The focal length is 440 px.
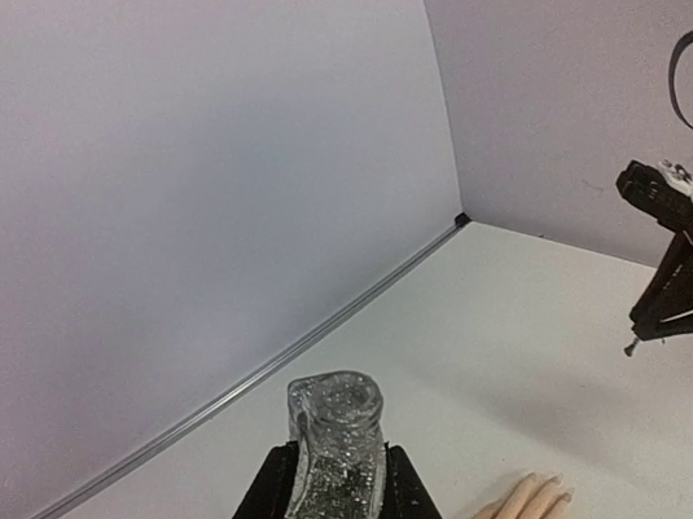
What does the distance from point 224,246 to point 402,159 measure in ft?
1.211

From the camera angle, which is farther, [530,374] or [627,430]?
[530,374]

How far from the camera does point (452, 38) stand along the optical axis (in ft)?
2.424

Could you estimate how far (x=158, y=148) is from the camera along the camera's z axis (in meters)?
0.507

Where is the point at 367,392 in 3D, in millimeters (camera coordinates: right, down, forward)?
(4, 28, 91)

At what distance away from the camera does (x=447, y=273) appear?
76.6cm

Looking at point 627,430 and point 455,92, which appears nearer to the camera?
point 627,430

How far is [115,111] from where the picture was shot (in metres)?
0.460

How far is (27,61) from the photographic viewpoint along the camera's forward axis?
0.373 m

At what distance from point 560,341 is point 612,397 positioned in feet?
0.401

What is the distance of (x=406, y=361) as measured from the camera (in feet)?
2.003

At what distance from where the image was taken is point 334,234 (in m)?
0.727

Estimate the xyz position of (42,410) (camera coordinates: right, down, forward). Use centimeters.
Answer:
(-40.7, 20.9, 47.4)

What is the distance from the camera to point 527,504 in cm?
36.5

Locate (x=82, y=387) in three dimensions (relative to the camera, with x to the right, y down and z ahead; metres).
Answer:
(-0.355, 0.177, 0.507)

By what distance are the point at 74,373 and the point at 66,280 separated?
13.0 centimetres

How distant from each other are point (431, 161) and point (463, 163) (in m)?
0.084

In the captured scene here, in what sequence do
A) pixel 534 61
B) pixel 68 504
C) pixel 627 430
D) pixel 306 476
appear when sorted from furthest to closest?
1. pixel 534 61
2. pixel 68 504
3. pixel 627 430
4. pixel 306 476

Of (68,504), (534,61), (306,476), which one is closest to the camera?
(306,476)

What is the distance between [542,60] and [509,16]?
94mm

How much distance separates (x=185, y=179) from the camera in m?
0.542

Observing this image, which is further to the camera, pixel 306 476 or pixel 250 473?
pixel 250 473

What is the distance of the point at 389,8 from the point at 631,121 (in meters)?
0.449
